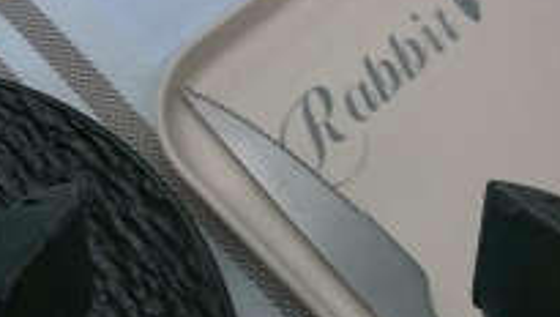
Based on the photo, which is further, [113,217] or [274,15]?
[274,15]

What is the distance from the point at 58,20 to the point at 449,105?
0.14 meters

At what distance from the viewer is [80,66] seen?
0.686 ft

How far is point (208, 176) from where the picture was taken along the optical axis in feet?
0.63

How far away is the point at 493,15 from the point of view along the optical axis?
0.747ft

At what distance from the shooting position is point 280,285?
0.18 metres

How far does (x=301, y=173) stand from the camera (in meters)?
0.20

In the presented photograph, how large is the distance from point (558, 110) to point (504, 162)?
0.03 m

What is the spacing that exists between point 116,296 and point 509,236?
0.11 meters

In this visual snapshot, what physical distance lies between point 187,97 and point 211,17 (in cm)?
3.8

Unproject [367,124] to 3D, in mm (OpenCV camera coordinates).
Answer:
(29, -11, 205)

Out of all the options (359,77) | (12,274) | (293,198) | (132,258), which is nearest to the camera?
(12,274)

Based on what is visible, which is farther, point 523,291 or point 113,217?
point 113,217

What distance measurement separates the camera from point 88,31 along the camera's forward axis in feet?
0.70

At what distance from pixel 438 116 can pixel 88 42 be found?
127 millimetres

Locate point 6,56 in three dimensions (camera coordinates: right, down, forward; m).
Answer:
(-0.099, -0.037, 0.208)

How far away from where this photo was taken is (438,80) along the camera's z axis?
215 millimetres

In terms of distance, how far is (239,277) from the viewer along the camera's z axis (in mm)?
183

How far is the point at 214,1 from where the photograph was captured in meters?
0.23

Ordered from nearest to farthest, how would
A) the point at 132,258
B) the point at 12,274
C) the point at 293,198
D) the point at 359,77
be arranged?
the point at 12,274
the point at 132,258
the point at 293,198
the point at 359,77

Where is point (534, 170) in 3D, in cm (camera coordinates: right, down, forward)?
(8.4, 0.4, 20.4)

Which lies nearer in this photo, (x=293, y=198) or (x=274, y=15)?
(x=293, y=198)

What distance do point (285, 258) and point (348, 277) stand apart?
20 mm
